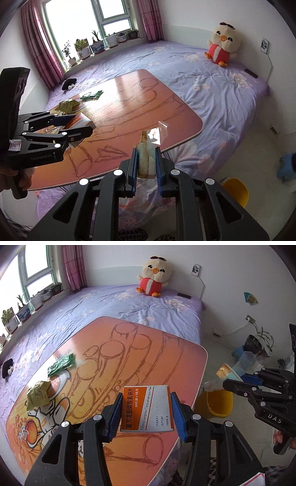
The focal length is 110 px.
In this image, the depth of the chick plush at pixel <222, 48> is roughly 744 mm.
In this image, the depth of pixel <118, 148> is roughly 206 mm.
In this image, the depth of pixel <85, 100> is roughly 361 mm.
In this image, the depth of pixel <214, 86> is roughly 684 mm.
